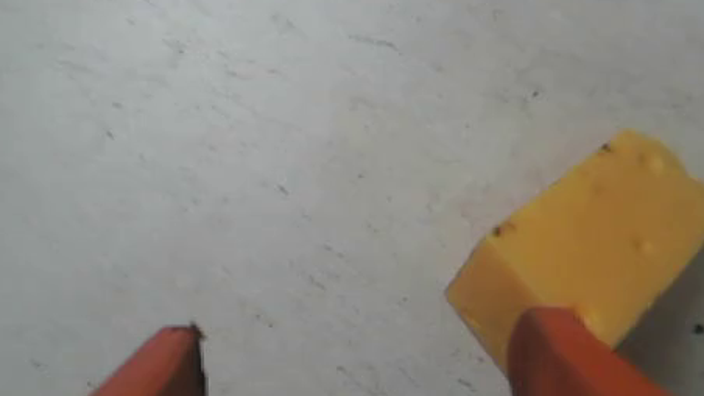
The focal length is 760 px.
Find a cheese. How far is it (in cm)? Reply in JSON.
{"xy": [595, 234], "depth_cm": 17.0}
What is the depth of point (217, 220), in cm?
22.0
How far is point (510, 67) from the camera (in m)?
0.212
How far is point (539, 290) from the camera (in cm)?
16.0
